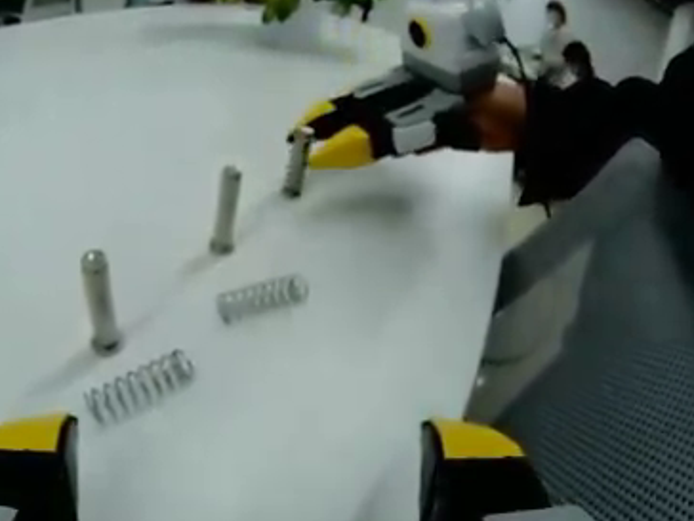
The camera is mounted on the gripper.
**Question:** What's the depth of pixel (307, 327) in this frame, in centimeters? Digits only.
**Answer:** 22.9

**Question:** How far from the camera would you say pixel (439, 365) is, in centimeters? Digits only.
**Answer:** 23.6

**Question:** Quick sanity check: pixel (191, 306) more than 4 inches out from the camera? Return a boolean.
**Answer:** True

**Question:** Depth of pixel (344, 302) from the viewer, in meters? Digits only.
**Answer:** 0.254

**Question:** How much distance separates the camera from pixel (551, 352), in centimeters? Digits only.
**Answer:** 24.1

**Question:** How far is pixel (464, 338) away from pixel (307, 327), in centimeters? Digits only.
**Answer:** 10.8

